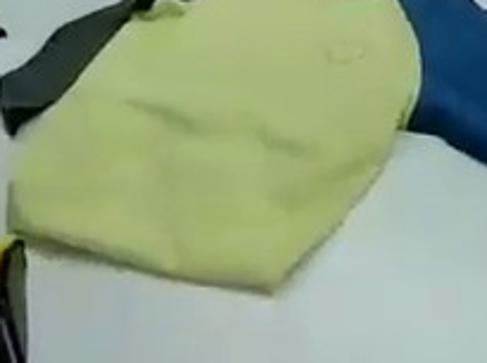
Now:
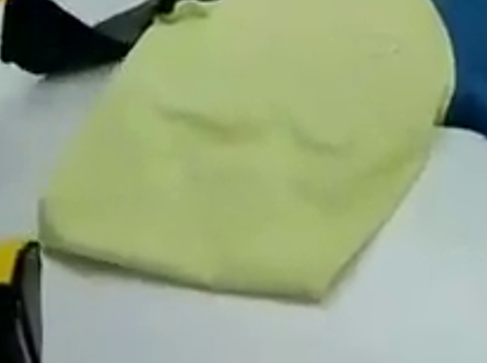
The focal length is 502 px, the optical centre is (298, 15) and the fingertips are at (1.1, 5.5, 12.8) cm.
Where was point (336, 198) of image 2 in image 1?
[297, 194]
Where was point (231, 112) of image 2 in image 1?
[202, 108]
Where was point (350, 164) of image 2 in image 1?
[313, 163]
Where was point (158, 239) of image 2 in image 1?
[123, 226]
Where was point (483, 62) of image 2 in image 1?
[450, 72]
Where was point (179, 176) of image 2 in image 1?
[147, 167]
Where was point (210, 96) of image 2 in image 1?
[182, 91]
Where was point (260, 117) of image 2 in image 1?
[229, 114]
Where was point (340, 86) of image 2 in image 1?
[309, 88]
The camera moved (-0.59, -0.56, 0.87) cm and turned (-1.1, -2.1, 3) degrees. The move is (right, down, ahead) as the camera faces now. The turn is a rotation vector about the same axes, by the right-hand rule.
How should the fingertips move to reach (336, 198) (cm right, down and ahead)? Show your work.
In image 1: (297, 194)
Lens distortion: too large to triangulate
Depth by eye ≈ 26.3 cm
Right of the camera ≈ 2.1 cm
Down from the camera ≈ 10.1 cm
Offset = (right, down, depth) - fingertips = (2.1, 10.1, 26.3) - (1.1, 5.5, 12.8) = (1.0, 4.6, 13.5) cm
Between the fingers? no
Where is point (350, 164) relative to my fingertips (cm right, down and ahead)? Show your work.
In image 1: (313, 163)
Lens distortion: too large to triangulate
Depth by eye ≈ 28.0 cm
Right of the camera ≈ 3.0 cm
Down from the camera ≈ 8.6 cm
Offset = (right, down, depth) - fingertips = (3.0, 8.6, 28.0) - (1.1, 5.5, 12.8) = (1.9, 3.1, 15.2) cm
Between the fingers? no
